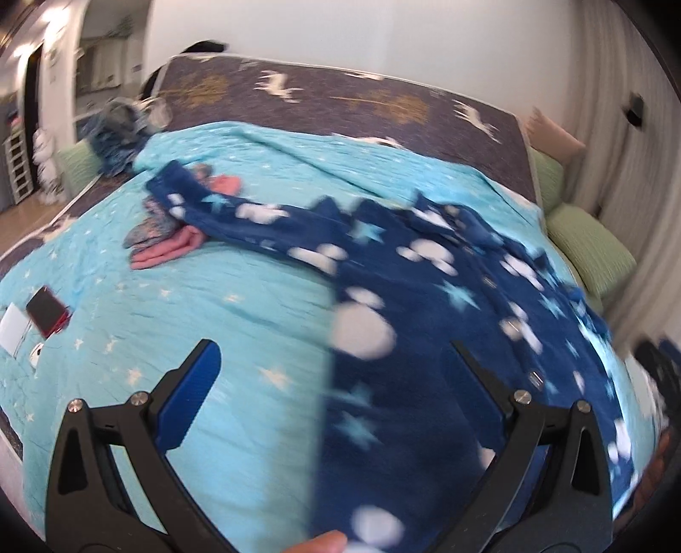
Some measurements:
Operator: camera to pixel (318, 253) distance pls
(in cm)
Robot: 31.0 centimetres
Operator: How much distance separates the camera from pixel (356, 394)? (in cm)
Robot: 18.0 centimetres
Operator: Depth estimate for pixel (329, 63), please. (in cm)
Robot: 93.7 centimetres
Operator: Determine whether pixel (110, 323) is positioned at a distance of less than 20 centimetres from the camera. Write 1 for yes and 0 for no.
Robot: 0
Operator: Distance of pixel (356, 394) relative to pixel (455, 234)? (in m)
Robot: 0.310 metres
